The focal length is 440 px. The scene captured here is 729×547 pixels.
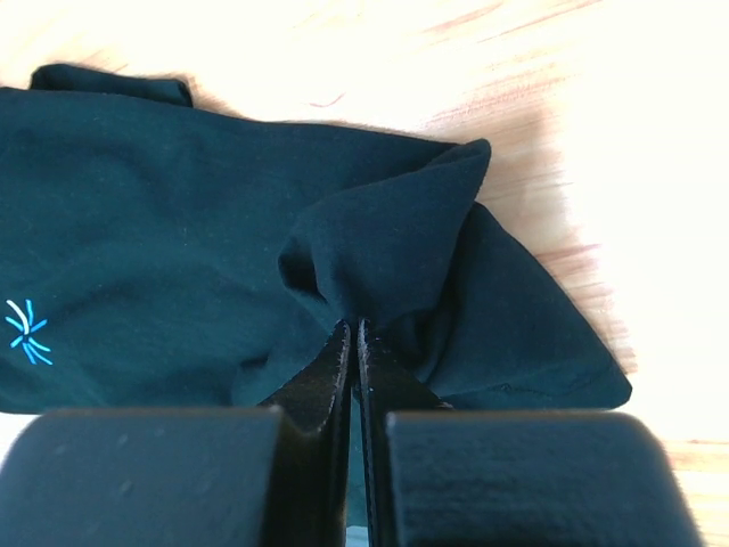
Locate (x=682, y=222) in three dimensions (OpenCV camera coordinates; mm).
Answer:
(113, -17, 152)

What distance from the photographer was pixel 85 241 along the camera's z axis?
0.244m

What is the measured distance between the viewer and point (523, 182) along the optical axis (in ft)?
0.548

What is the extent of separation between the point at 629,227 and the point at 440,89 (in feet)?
0.282

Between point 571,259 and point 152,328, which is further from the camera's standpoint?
point 152,328

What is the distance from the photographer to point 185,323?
0.816 ft

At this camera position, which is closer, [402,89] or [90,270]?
[402,89]

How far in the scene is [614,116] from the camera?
148 millimetres

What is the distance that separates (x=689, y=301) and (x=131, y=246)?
0.846 feet

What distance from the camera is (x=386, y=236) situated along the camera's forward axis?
0.157m

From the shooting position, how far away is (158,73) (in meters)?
0.209

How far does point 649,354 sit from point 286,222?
0.163 m

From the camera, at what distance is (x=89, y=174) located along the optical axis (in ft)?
0.724

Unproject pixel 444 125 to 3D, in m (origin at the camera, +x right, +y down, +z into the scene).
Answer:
(0.033, -0.056, 0.169)

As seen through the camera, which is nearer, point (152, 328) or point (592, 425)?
point (592, 425)

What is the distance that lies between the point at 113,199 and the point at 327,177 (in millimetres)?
117

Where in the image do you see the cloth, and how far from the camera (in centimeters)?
[376, 244], 15.7 centimeters

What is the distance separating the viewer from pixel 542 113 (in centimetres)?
15.5
